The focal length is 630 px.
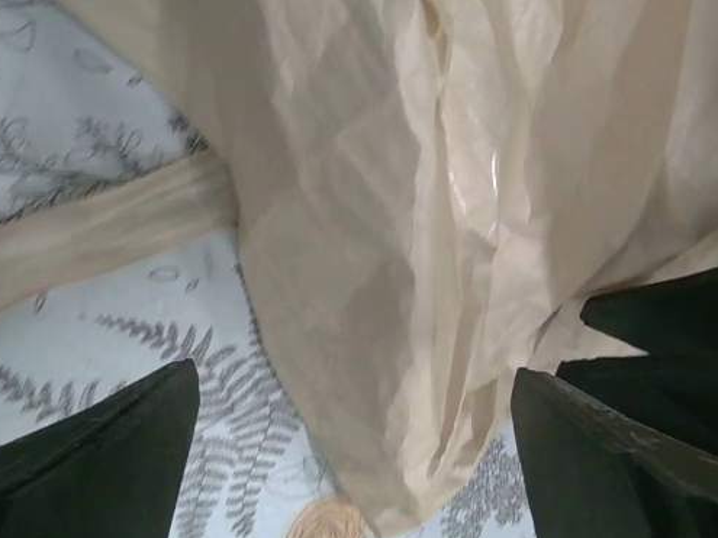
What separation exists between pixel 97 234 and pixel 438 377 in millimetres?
103

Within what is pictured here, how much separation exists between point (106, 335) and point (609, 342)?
210 millimetres

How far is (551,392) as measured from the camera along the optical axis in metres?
0.122

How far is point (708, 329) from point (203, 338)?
18.7 centimetres

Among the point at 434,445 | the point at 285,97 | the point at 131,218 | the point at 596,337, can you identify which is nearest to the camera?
the point at 285,97

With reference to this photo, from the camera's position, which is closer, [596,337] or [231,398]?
[231,398]

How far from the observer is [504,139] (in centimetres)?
19.7

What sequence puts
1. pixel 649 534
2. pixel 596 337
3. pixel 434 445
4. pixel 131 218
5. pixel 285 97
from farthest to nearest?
1. pixel 596 337
2. pixel 434 445
3. pixel 131 218
4. pixel 285 97
5. pixel 649 534

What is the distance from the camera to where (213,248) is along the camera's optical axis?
0.626 ft

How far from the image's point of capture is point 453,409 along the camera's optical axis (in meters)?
0.198

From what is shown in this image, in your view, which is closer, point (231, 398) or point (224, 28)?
point (224, 28)

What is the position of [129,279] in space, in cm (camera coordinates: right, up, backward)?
(-6.5, -0.3, -17.8)

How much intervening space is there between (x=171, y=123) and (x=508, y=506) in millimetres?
248

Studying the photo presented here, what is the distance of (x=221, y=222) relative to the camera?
189mm

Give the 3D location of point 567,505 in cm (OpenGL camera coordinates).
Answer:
(3.7, -4.2, -10.9)

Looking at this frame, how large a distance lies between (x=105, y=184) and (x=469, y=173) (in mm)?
104

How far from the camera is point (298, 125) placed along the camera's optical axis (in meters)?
0.135

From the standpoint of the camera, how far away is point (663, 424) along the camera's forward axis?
8.13 inches

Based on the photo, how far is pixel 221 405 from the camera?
0.665 feet

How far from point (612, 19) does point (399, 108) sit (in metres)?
0.106

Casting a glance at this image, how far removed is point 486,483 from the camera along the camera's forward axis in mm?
297

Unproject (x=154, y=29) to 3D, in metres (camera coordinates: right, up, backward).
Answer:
(-0.050, 0.058, -0.155)

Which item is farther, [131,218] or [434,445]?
[434,445]
